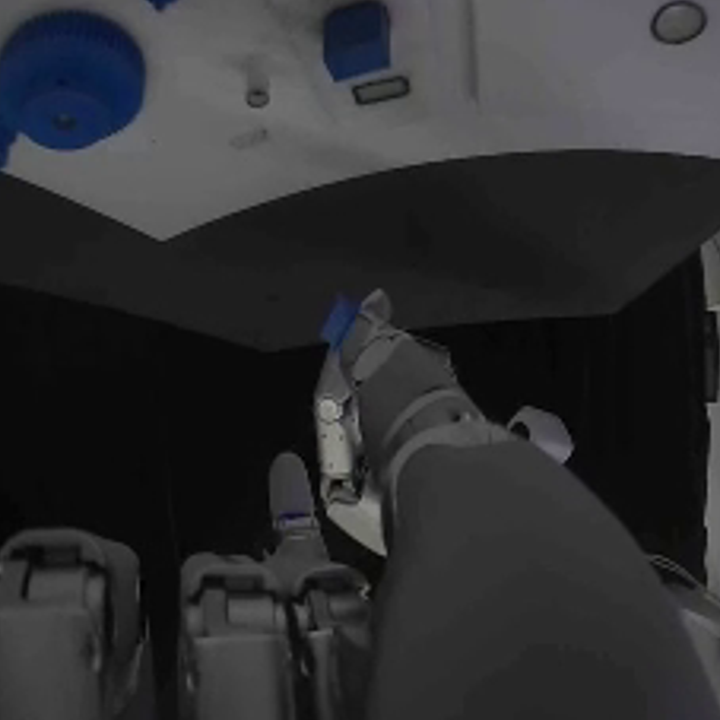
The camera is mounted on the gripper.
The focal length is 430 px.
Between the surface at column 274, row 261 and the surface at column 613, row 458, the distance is 47.1 inches.
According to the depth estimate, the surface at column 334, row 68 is 5.8 inches from the camera.
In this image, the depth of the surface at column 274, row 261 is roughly 14.8 inches.
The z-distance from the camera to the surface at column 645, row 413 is 45.4 inches.
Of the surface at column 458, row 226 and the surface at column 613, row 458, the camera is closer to the surface at column 458, row 226.
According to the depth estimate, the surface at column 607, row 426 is 46.6 inches from the camera.
